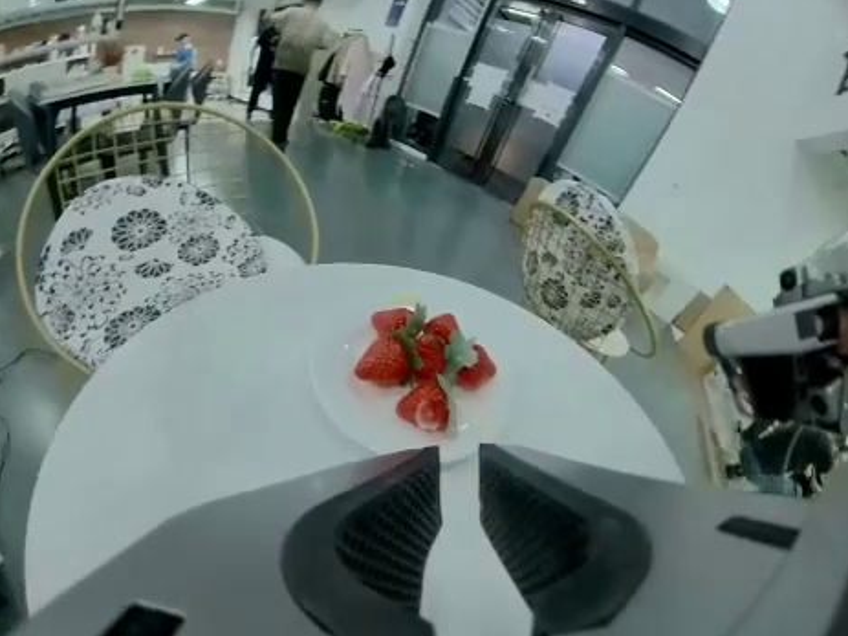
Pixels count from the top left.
the strawberry at (424, 407) z-depth: 0.168 meters
required jaw opening for the strawberry at (424, 407): 0.033 meters
3D dist the strawberry at (424, 407) to the plate at (354, 404): 0.044 meters
